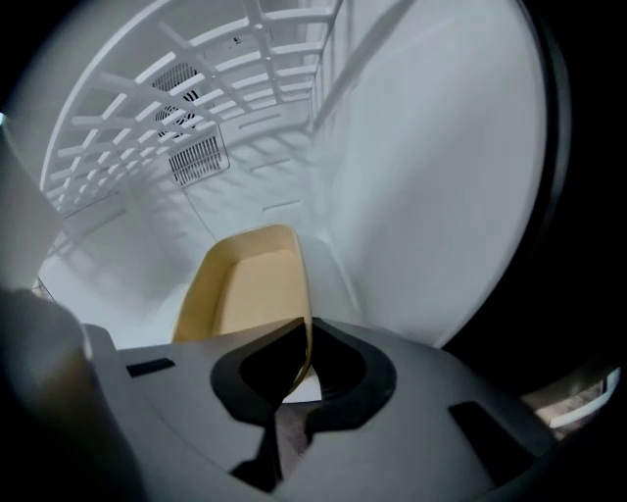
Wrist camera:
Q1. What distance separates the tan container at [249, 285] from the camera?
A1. 6.2 inches

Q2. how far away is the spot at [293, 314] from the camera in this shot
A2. 5.3 inches

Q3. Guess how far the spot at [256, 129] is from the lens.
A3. 6.2 inches

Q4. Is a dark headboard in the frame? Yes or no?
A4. no

